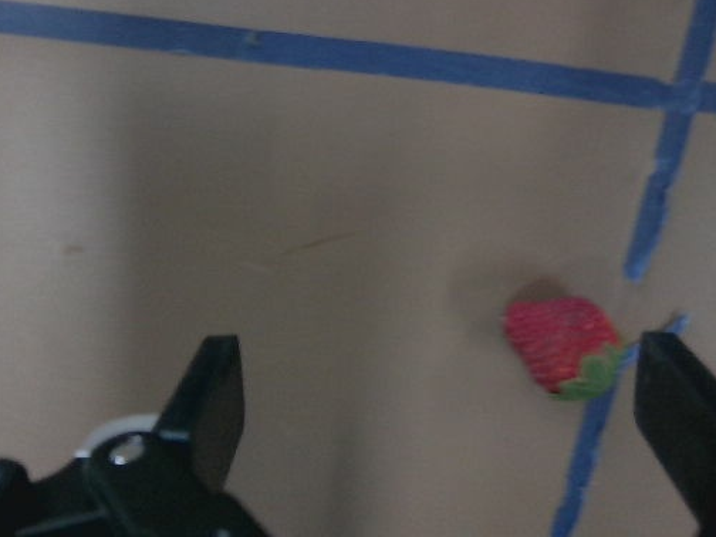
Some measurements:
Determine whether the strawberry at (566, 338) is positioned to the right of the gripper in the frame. yes
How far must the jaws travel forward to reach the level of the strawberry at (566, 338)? 6.7 centimeters.
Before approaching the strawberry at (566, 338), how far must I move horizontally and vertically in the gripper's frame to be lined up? 4.8 centimeters right, 2.5 centimeters down.
